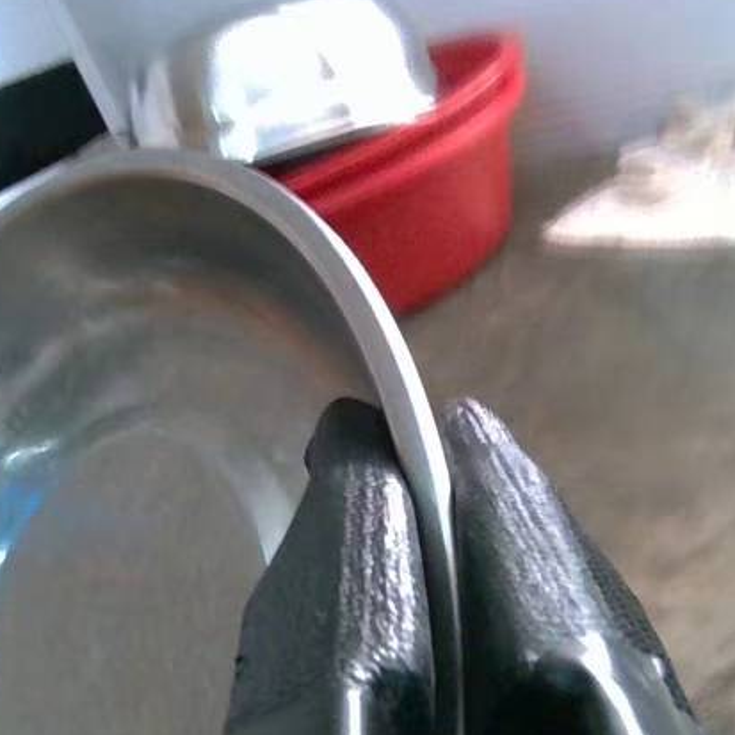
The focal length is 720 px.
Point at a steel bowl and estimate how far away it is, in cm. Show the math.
Position in the image: (290, 79)
Edge pixels: (132, 126), (422, 38)
Size in the image = sqrt((422 - 132)**2 + (126 - 38)**2) = 303 px
Physical size ~ 17.7 cm
Depth = focal length * physical size / size in the image = 720 * 17.7 / 303 = 42.1 cm
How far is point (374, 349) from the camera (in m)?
0.083
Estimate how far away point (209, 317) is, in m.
0.145
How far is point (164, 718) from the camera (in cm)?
13.0
